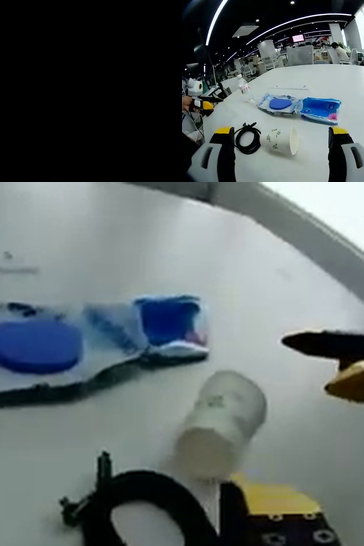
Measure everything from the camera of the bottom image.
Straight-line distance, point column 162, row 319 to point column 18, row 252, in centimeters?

approx 21.2 cm

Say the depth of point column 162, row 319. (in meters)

About 0.485 m.

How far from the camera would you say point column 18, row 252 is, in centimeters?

48.0 cm, roughly.

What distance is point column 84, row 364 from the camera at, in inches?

14.4 in.

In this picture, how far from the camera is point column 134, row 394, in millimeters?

I'd say 387 mm.

